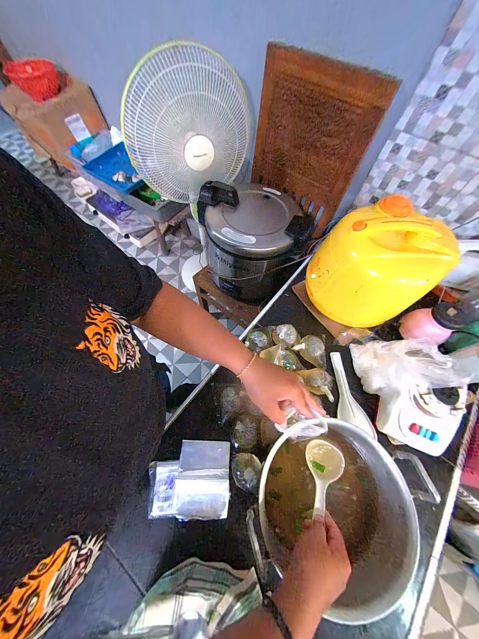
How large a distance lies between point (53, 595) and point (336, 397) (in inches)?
23.58

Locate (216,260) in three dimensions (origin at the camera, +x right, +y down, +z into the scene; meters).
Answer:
(-0.092, -0.241, 0.850)

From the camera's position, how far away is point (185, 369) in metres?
1.36

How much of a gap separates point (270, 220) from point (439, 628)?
6.593 ft

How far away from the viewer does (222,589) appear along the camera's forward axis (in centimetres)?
34.8

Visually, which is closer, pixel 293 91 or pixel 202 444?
pixel 202 444

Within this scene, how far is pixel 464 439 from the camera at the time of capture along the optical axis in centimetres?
52.5

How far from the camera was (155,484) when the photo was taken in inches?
18.69

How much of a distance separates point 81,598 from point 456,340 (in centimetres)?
104.9

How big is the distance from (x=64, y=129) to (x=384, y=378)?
2060mm

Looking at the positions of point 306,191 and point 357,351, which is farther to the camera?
point 306,191

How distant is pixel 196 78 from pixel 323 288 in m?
0.65

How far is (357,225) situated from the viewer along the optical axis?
49.0cm

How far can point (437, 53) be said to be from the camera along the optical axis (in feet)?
1.58

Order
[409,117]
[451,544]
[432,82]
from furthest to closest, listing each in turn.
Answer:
[451,544] → [409,117] → [432,82]

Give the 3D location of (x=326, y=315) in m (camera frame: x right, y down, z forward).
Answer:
(0.267, -0.013, 0.643)

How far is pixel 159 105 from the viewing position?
1.956 feet

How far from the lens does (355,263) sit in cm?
50.0

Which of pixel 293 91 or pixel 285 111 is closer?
pixel 293 91

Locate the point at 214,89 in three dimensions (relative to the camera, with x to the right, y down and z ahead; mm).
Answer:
(-70, -644, 587)

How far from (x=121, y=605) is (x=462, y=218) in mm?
1259

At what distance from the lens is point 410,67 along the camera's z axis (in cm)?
60.6

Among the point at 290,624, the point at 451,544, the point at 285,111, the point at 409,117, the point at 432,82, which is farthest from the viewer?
the point at 451,544
